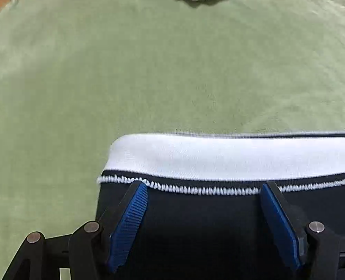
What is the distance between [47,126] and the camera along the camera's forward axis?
0.636 feet

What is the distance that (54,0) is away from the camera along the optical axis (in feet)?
1.316

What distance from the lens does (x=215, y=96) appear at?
0.678 feet

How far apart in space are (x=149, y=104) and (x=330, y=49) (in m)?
0.321

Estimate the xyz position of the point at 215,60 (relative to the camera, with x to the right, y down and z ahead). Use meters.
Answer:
(0.050, -0.096, 0.239)

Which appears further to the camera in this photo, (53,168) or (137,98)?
(137,98)

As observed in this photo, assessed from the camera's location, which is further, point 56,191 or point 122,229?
point 56,191

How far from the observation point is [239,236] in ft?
0.334

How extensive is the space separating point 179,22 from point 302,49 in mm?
195

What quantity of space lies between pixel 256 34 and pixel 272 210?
0.279 m

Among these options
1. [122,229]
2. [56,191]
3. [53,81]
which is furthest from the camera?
[53,81]

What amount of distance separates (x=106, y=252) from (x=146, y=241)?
42 millimetres

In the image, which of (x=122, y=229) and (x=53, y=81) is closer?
(x=122, y=229)

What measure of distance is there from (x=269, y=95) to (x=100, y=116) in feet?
0.576

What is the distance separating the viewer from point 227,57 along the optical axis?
0.243 metres

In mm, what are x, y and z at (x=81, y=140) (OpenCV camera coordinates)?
(-84, 2, 184)

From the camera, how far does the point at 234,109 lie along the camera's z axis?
0.649 feet

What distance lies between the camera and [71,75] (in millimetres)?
232

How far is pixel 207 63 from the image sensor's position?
0.235 m

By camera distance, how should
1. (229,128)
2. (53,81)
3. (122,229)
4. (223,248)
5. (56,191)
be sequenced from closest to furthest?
(122,229), (223,248), (56,191), (229,128), (53,81)

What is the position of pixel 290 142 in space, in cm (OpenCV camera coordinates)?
(7.1, 0.2, 11.5)

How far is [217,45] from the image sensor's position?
25.6 centimetres

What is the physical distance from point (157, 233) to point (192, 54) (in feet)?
0.688
